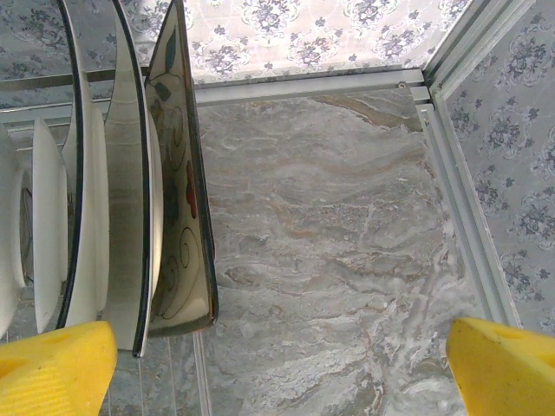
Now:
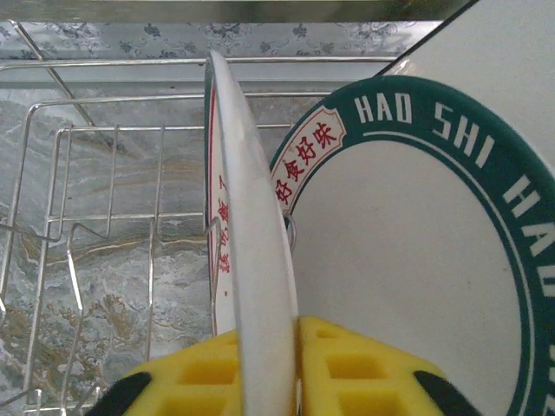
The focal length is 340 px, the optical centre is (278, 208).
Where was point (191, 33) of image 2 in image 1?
[11, 91]
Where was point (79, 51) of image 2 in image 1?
out of view
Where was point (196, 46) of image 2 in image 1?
[20, 98]
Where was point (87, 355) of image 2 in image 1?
out of view
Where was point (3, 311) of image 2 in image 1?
out of view
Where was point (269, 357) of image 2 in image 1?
moved
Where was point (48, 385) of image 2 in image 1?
out of view
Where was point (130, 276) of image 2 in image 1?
out of view
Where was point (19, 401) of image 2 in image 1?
out of view
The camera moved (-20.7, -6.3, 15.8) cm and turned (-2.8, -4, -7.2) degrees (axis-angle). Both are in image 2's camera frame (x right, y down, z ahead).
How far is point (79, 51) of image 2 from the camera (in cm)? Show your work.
Same point in image 1: out of view, so can't triangulate
Depth by eye ≈ 27.8 cm
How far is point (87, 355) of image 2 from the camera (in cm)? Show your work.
Same point in image 1: out of view, so can't triangulate
Depth by eye ≈ 22.0 cm
